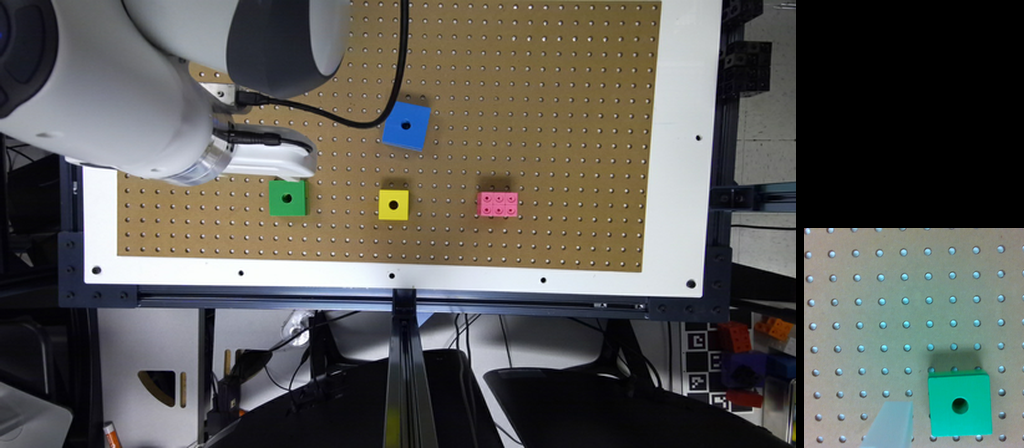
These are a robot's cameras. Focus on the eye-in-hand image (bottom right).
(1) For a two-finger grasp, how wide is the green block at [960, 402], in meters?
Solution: 0.059 meters
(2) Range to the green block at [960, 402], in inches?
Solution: 11.5 inches
